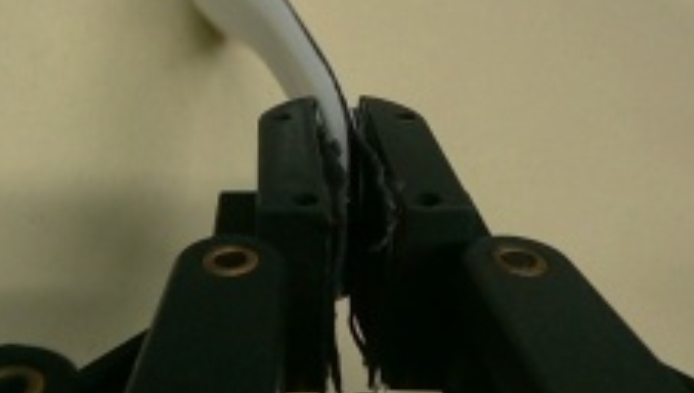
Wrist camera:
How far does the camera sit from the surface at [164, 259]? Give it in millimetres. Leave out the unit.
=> 129
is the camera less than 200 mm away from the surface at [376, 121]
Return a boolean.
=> True
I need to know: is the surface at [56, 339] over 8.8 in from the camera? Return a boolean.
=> False
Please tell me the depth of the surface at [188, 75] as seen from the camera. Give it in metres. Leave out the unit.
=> 0.153
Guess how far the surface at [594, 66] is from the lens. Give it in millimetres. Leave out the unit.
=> 246
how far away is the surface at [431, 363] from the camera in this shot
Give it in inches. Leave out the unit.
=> 3.4
